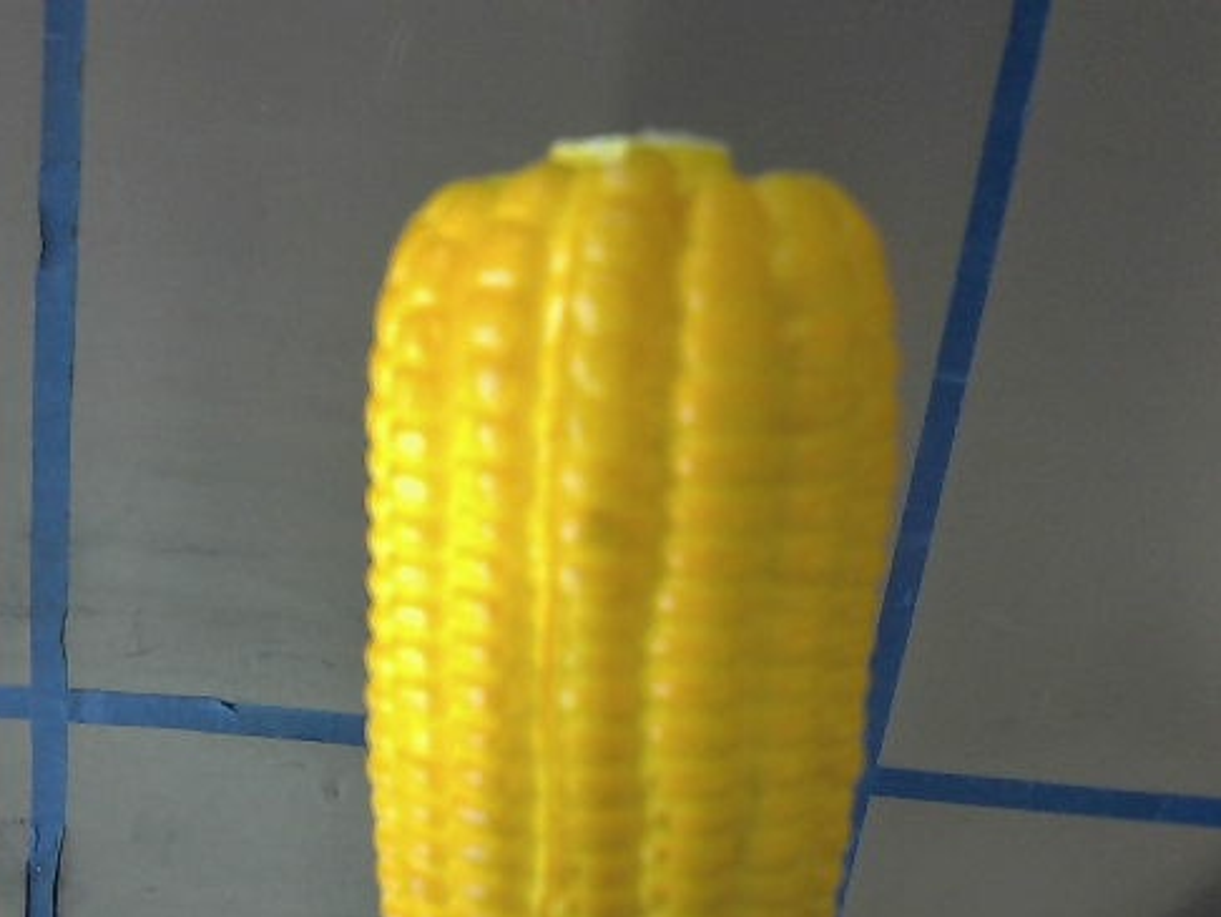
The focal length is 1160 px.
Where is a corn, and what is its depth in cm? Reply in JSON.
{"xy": [629, 415], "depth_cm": 9.1}
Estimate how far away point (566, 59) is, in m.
0.29
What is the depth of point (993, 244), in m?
0.31
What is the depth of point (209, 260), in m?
0.30
